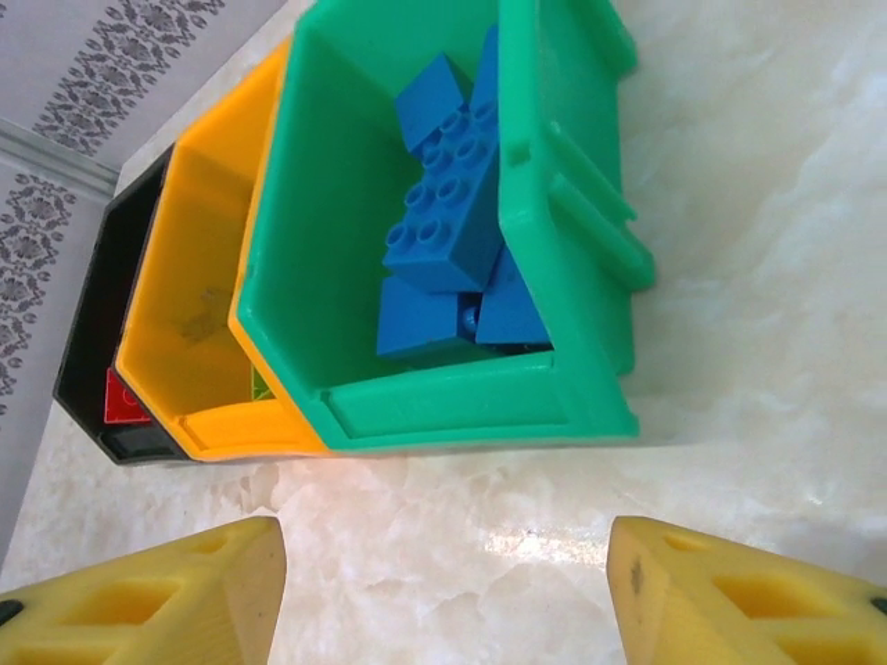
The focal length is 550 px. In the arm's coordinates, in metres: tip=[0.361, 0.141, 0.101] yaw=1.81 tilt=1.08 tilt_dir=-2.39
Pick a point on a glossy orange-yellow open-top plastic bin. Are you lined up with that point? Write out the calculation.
Glossy orange-yellow open-top plastic bin: at (183, 360)
Where the gripper would land if lowered straight down: (657, 559)
Error right in the image ≈ -0.212 m
Error up in the image ≈ 0.101 m
Image right, in the arm's axes = (cos(yaw), sin(yaw)) = (cos(1.81), sin(1.81)) = (-0.237, 0.972)
Image up, in the arm's axes = (-sin(yaw), cos(yaw)) = (-0.972, -0.237)
Move = error right · image right + error up · image up = -0.212 · (-0.237, 0.972) + 0.101 · (-0.972, -0.237) = (-0.048, -0.230) m
Target = tip + move = (0.361, 0.141) + (-0.048, -0.230) = (0.313, -0.089) m
Distance to move = √((-0.048)² + (-0.230)²) = 0.235 m
Lined up (within 0.02 m)? 0.235 ≥ 0.02, so no
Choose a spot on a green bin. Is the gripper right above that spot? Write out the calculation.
Green bin: at (340, 176)
Where the gripper would land if lowered straight down: (657, 559)
Error right in the image ≈ -0.085 m
Error up in the image ≈ 0.147 m
Image right, in the arm's axes = (cos(yaw), sin(yaw)) = (cos(1.81), sin(1.81)) = (-0.237, 0.972)
Image up, in the arm's axes = (-sin(yaw), cos(yaw)) = (-0.972, -0.237)
Move = error right · image right + error up · image up = -0.085 · (-0.237, 0.972) + 0.147 · (-0.972, -0.237) = (-0.123, -0.117) m
Target = tip + move = (0.361, 0.141) + (-0.123, -0.117) = (0.238, 0.024) m
Distance to move = √((-0.123)² + (-0.117)²) = 0.170 m
Lined up (within 0.02 m)? 0.170 ≥ 0.02, so no
